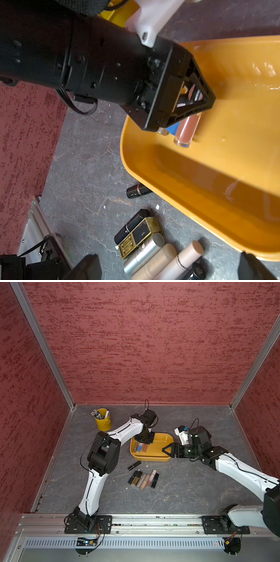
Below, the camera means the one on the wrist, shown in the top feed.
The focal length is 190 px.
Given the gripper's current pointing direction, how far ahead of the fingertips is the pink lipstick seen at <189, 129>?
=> Looks like 18.6cm.
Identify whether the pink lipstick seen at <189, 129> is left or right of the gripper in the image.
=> It's right for the pink lipstick seen at <189, 129>.
